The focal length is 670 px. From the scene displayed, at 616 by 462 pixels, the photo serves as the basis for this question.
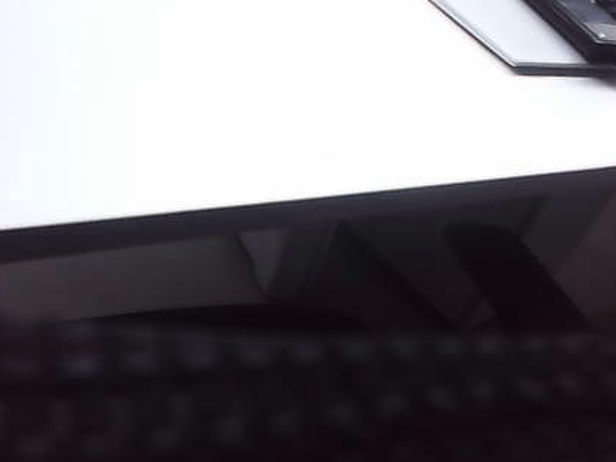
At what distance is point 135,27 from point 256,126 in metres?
0.156

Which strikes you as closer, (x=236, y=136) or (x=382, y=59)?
(x=236, y=136)

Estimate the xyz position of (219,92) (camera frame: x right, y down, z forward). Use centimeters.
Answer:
(-6.9, -10.8, 51.9)

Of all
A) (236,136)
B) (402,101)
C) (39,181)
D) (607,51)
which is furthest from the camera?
(607,51)

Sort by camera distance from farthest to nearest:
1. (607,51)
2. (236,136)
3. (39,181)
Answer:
(607,51) → (236,136) → (39,181)

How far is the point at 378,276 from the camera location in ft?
5.541

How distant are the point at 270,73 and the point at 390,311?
111.1 centimetres

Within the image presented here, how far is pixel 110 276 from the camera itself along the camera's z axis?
1.347 m

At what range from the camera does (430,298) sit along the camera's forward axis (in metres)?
1.631

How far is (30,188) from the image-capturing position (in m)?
0.378

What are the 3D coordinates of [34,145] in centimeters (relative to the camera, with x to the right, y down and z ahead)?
(-16.6, -5.2, 40.7)

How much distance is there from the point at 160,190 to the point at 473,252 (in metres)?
0.412

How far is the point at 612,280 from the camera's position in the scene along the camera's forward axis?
1.950 m

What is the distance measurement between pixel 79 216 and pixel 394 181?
0.226 metres

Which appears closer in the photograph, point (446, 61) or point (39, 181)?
point (39, 181)

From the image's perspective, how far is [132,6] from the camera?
58.8cm

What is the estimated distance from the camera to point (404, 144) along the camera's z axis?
1.769 feet

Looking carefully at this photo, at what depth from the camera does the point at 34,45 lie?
495 mm

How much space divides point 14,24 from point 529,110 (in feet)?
1.544

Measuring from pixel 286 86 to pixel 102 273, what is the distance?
90.7 cm

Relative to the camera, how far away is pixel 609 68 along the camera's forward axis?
2.579 feet

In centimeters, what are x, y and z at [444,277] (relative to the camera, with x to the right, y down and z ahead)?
(32.2, 10.9, 158.5)

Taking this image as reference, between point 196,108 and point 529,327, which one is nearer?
point 196,108
